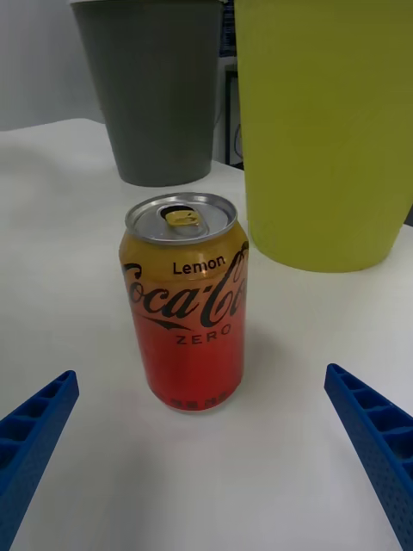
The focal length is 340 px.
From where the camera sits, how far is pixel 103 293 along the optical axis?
323mm

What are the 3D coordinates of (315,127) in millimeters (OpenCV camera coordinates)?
(86, -115, 256)

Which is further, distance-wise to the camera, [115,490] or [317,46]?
[317,46]

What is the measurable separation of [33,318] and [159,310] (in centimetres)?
18.0

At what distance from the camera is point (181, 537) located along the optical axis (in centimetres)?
16.2

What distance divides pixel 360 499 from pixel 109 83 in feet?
1.708

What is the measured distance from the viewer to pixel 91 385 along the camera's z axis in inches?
9.29

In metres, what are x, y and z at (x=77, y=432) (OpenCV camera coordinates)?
(-0.078, 0.095, 0.207)

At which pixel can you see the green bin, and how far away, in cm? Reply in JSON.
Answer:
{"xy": [327, 129], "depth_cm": 25.2}

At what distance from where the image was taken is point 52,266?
0.361m

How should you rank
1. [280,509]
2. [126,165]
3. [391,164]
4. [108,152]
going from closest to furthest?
1. [280,509]
2. [391,164]
3. [126,165]
4. [108,152]

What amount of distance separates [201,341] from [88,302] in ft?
0.557

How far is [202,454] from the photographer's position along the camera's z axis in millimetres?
196

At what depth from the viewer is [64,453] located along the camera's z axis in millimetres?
196

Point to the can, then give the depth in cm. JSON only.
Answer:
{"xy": [184, 301], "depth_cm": 16.0}

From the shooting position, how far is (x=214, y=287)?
0.159 meters

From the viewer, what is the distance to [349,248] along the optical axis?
1.035 feet

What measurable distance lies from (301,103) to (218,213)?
0.141 meters

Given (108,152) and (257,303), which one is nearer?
(257,303)
